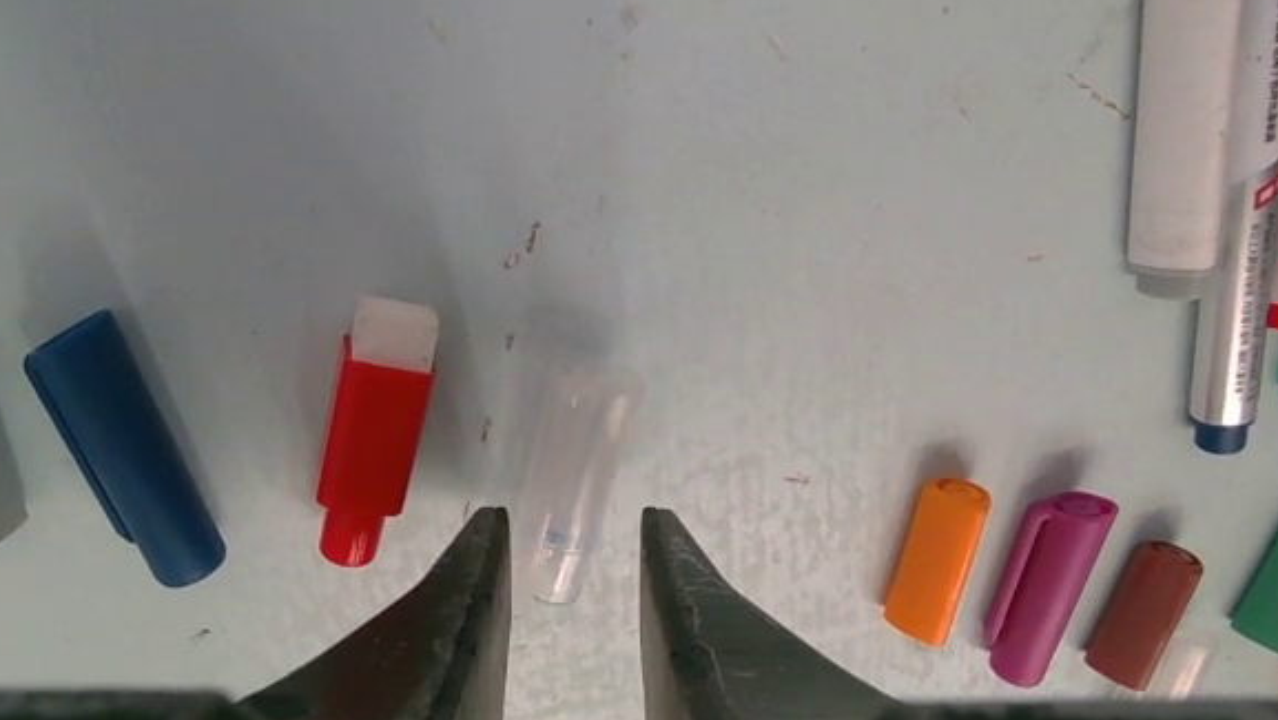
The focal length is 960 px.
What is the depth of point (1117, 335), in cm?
17.2
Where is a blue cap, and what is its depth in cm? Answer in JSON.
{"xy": [78, 368], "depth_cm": 12.4}
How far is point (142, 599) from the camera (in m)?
0.150
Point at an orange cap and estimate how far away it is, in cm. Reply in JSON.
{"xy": [953, 501], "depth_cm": 17.2}
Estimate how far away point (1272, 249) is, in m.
0.165
